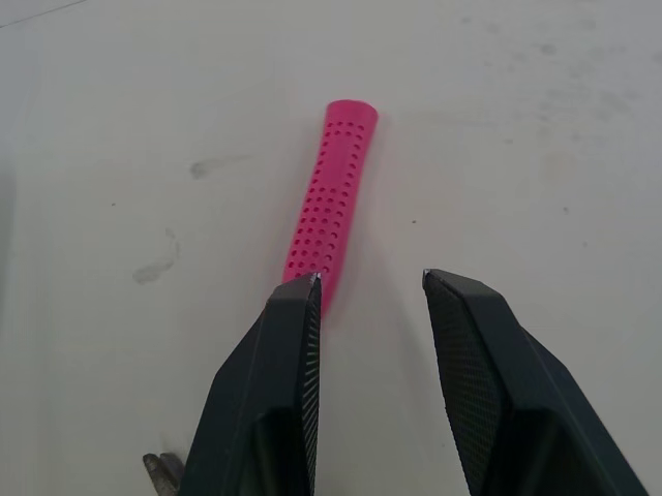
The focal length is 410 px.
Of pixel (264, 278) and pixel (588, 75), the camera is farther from pixel (588, 75).
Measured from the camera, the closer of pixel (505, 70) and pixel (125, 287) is pixel (125, 287).
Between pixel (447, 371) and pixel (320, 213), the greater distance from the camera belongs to pixel (320, 213).
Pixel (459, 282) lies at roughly 8 centimetres from the camera.
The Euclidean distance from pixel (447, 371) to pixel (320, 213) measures 8 centimetres.
